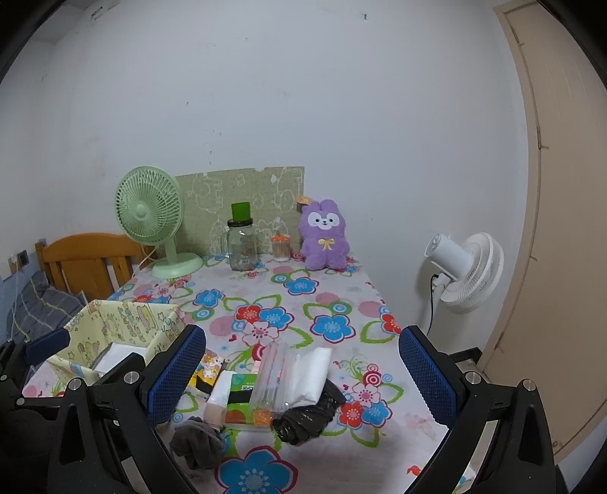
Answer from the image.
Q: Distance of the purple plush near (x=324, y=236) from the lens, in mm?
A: 638
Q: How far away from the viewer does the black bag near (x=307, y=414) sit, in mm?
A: 208
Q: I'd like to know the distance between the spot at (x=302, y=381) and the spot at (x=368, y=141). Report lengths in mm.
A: 704
